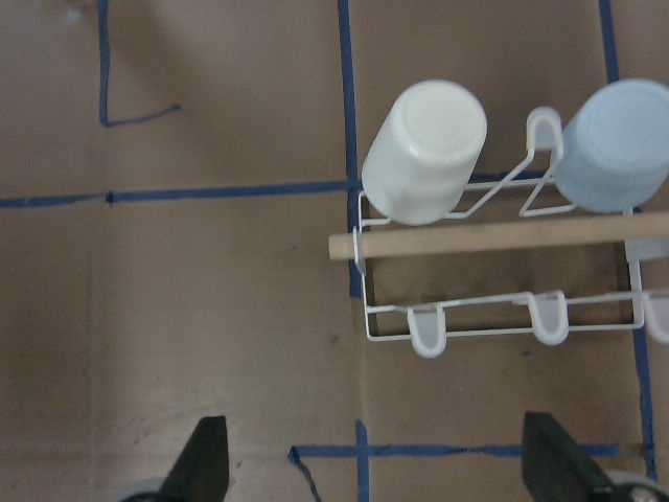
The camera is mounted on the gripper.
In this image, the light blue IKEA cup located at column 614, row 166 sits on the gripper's right.
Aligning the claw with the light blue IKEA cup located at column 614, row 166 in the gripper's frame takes 146 mm to the right and 92 mm up.
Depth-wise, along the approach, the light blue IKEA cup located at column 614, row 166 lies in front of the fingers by 128 mm.
